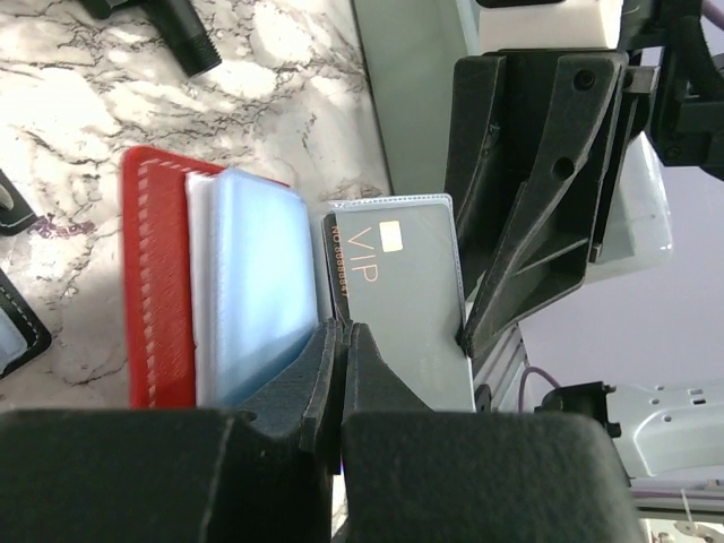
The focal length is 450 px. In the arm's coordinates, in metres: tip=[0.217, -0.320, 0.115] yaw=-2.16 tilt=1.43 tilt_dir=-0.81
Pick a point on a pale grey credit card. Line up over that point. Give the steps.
Pale grey credit card: pixel (390, 255)
Going straight down, the gripper lands at: (162, 369)
Offset right in the image ~ 0.011 m
Offset up in the image ~ 0.030 m
Image right, in the arm's axes = (cos(yaw), sin(yaw)) = (cos(-2.16), sin(-2.16)) = (-0.556, -0.831)
Image up, in the arm's axes = (-sin(yaw), cos(yaw)) = (0.831, -0.556)
Move = offset right * image right + offset up * image up = 0.011 * (-0.556, -0.831) + 0.030 * (0.831, -0.556) = (0.019, -0.026) m
New position = tip + move = (0.217, -0.320) + (0.019, -0.026) = (0.236, -0.346) m
Distance to move = sqrt(0.019**2 + (-0.026)**2) = 0.032 m
Lined up before moving (within 0.02 m)? 0.032 >= 0.02, so no
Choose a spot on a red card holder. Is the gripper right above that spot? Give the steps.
Red card holder: pixel (154, 215)
Going straight down, the gripper lands at: (162, 369)
Offset right in the image ~ -0.072 m
Offset up in the image ~ 0.009 m
Image right, in the arm's axes = (cos(yaw), sin(yaw)) = (cos(-2.16), sin(-2.16)) = (-0.556, -0.831)
Image up, in the arm's axes = (-sin(yaw), cos(yaw)) = (0.831, -0.556)
Move = offset right * image right + offset up * image up = -0.072 * (-0.556, -0.831) + 0.009 * (0.831, -0.556) = (0.048, 0.055) m
New position = tip + move = (0.217, -0.320) + (0.048, 0.055) = (0.265, -0.265) m
Distance to move = sqrt(0.048**2 + 0.055**2) = 0.073 m
Lined up (within 0.02 m)? 0.073 >= 0.02, so no
